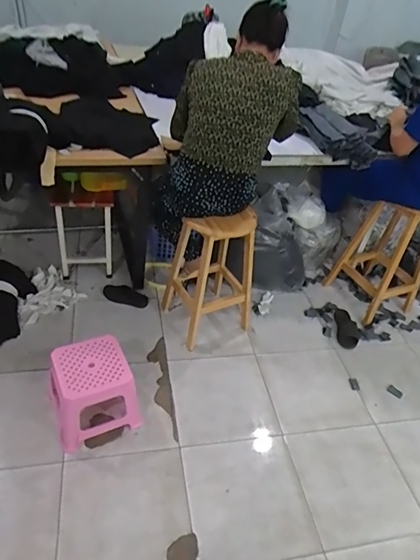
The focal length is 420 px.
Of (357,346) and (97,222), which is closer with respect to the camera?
(357,346)

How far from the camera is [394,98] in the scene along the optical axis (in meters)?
2.233

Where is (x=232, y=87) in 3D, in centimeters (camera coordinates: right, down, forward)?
(7.1, -60.8, 131.5)

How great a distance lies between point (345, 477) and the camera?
1481 mm

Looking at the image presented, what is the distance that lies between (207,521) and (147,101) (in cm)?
174.2

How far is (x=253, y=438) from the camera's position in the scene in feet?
5.043

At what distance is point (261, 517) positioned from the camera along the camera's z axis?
135.3cm

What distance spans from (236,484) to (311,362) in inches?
26.73

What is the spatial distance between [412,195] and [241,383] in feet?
3.599

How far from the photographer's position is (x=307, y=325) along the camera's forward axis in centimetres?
204.4

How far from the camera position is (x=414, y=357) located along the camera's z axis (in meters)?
1.970

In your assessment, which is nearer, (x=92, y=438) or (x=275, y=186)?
(x=92, y=438)

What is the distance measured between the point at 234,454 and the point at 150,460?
11.77 inches

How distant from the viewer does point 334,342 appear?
2.004 meters

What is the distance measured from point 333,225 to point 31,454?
174.5cm

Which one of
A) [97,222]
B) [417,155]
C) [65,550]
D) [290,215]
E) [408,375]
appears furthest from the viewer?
[97,222]

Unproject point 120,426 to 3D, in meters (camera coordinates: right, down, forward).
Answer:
(-0.316, 0.517, 1.471)

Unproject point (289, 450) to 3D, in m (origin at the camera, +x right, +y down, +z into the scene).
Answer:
(0.290, 0.624, 1.521)

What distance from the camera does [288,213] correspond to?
2131 mm

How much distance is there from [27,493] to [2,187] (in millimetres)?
1524

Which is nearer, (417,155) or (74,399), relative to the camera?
(74,399)

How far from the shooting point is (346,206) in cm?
220.9

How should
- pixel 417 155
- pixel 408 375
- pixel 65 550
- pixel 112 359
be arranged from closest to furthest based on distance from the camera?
pixel 65 550
pixel 112 359
pixel 417 155
pixel 408 375
